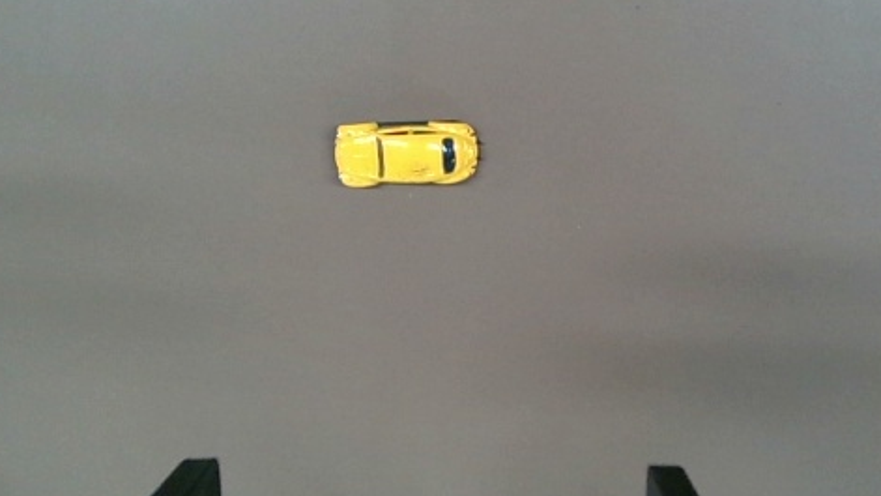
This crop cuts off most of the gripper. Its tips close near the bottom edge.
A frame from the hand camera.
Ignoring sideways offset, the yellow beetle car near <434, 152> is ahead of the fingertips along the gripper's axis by 14.5 in.
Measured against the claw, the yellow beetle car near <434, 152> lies left.
